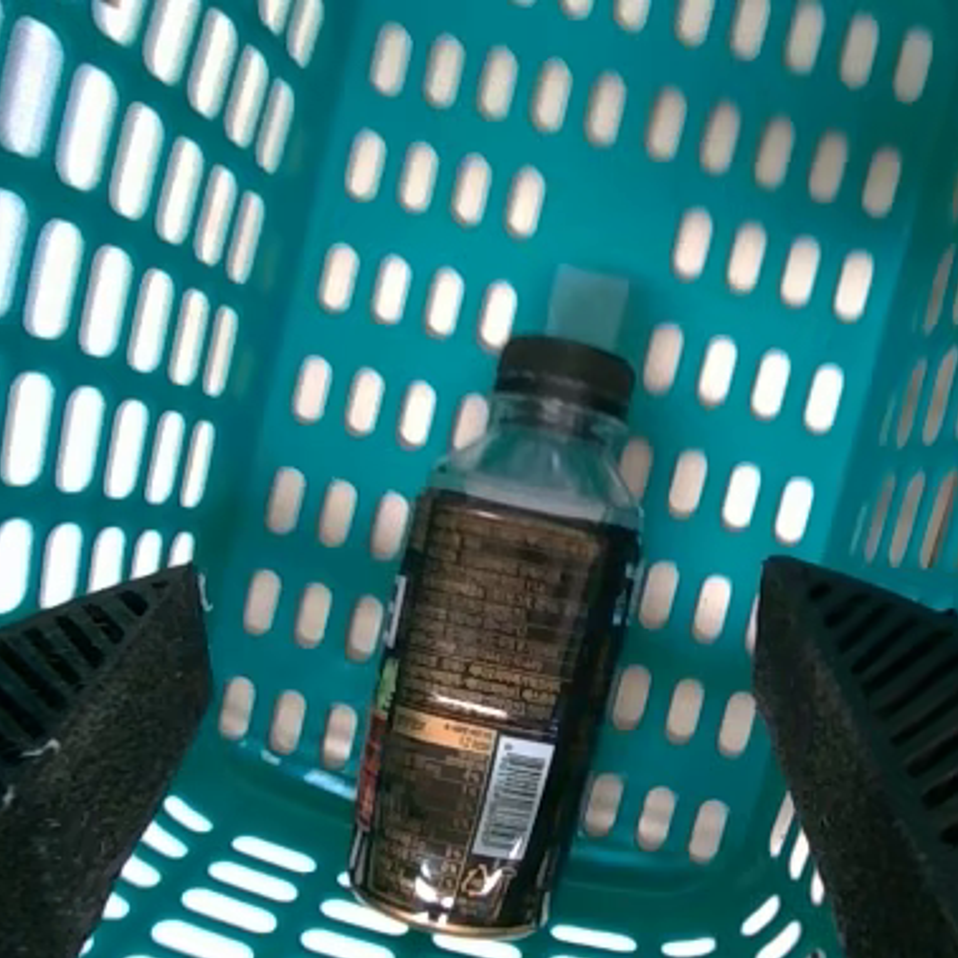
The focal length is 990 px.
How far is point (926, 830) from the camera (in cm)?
8.5
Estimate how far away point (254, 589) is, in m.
0.32
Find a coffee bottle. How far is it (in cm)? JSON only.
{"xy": [495, 688], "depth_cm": 25.0}
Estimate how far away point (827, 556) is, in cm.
30.7
